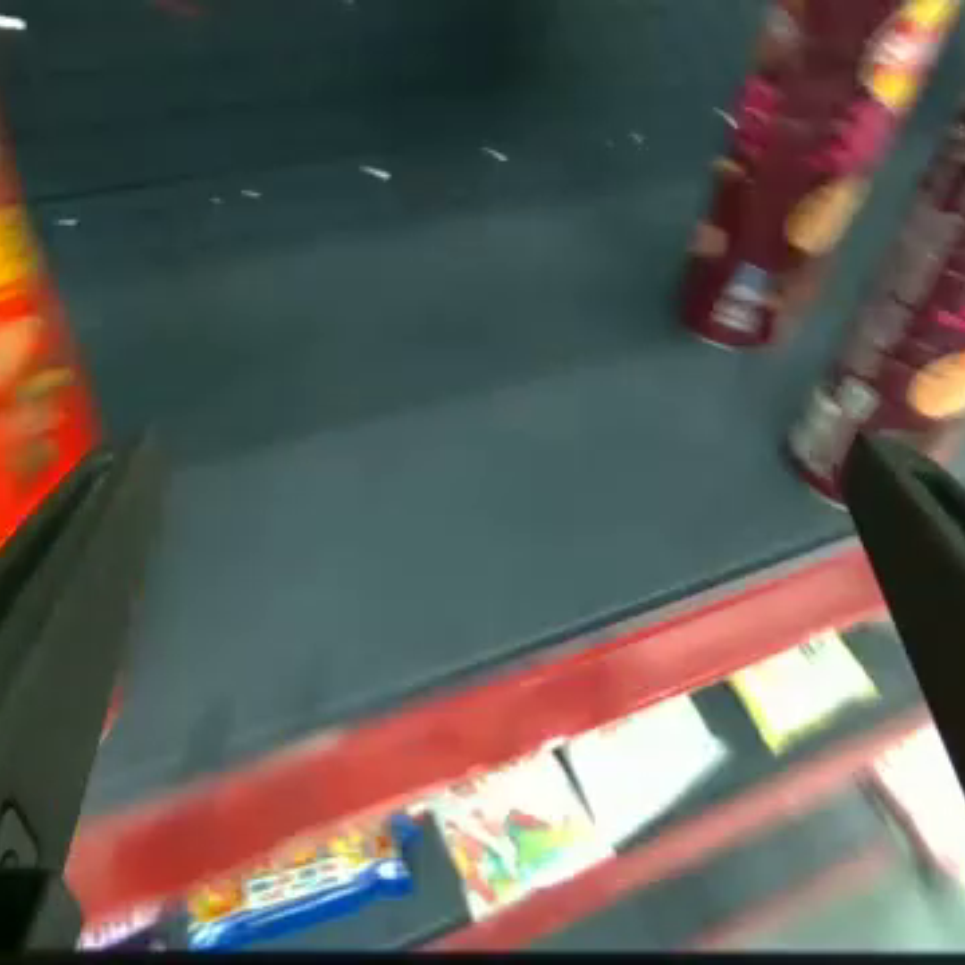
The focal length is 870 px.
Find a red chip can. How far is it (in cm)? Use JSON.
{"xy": [848, 52], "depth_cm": 36.3}
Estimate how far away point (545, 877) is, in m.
0.673
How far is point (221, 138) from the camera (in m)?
0.442
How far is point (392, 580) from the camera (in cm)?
35.5
